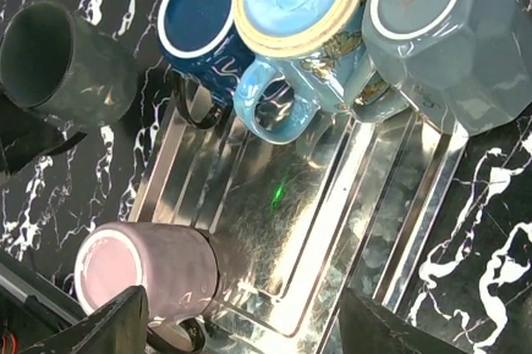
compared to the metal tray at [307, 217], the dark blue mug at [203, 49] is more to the left in this shot.
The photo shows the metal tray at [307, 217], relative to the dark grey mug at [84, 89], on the right.
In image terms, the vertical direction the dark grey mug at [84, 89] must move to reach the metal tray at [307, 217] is down.
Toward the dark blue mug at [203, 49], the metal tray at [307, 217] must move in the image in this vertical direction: up.
